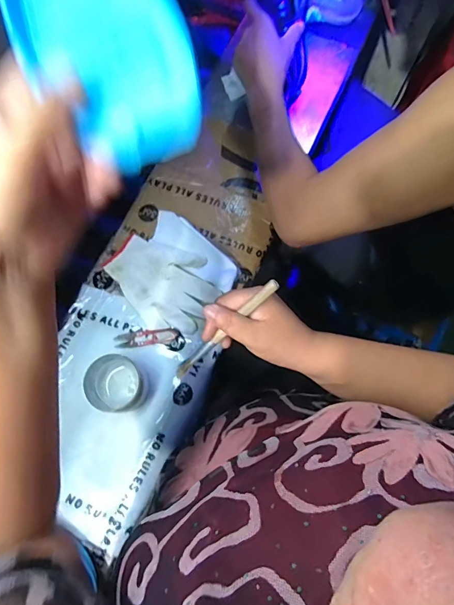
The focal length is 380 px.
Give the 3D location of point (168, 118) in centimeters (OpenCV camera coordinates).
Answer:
(-3.3, -10.3, 22.2)

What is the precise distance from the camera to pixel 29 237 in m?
0.225

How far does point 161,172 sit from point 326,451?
0.576 meters

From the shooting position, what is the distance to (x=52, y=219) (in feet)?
0.793

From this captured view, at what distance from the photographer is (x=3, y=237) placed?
0.211 m

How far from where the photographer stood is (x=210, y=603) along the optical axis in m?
0.197

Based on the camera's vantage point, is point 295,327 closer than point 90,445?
Yes

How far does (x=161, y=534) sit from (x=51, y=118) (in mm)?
272

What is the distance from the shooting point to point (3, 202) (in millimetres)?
207

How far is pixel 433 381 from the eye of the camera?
0.380m

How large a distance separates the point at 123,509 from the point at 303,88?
796 mm

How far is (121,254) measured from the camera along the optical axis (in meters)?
0.633

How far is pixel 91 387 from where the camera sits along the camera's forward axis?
1.775 feet

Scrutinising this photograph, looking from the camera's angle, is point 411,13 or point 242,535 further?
point 411,13

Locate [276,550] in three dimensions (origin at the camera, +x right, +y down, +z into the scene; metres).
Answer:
(0.030, 0.153, 0.222)

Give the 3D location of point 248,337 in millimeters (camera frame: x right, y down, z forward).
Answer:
(21, 36, 372)

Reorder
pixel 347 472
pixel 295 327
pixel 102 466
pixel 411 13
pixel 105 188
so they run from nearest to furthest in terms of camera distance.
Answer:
pixel 105 188 < pixel 347 472 < pixel 295 327 < pixel 102 466 < pixel 411 13

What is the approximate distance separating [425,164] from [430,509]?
344 millimetres

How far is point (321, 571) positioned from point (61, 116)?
0.971 feet

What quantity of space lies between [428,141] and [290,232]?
0.635 ft

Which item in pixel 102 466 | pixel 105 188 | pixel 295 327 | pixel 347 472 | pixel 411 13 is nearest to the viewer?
pixel 105 188

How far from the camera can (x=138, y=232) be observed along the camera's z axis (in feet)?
2.189
